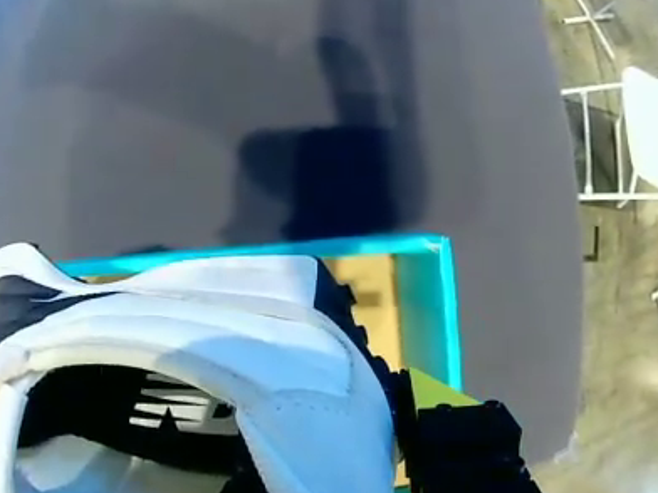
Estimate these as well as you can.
* **est. distance the point at (631, 27) to the point at (519, 327) (cm):** 207
* **Euclidean distance the point at (84, 140) to the point at (165, 181) (cm):** 13
* **the point at (460, 153) depth estimate (cm):** 34
* **d(the point at (254, 433), the point at (460, 153)) (cm):** 34
* **more remote of the point at (254, 433) and the point at (156, 67):** point at (156, 67)
